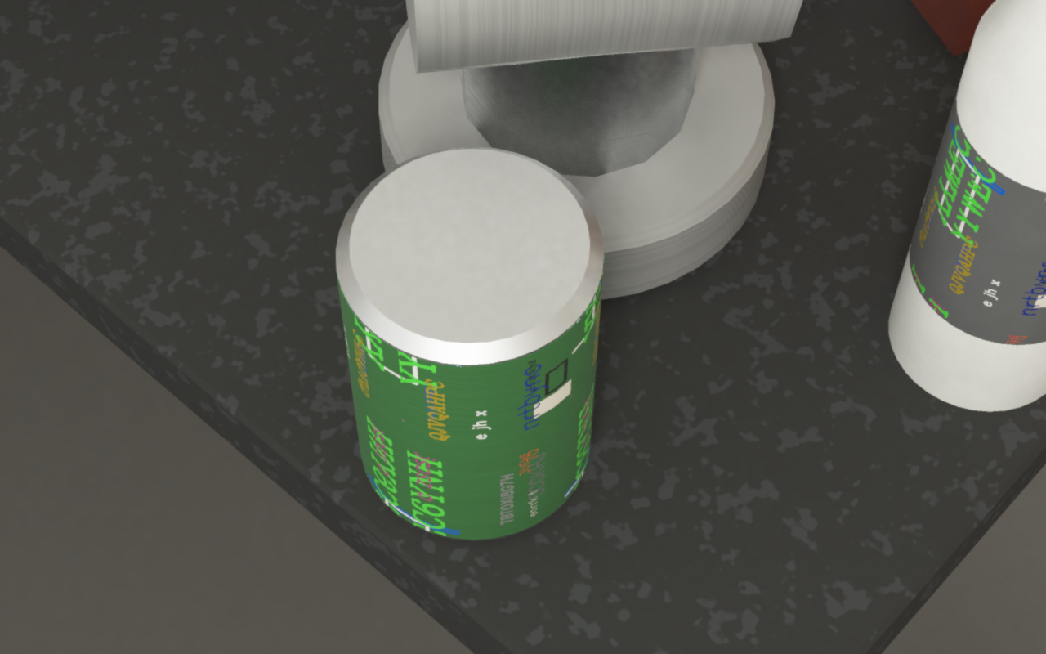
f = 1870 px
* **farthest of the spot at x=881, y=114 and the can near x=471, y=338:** the spot at x=881, y=114
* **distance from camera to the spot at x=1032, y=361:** 58.8 centimeters
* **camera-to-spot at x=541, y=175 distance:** 52.5 centimeters
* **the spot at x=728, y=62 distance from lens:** 64.8 centimeters
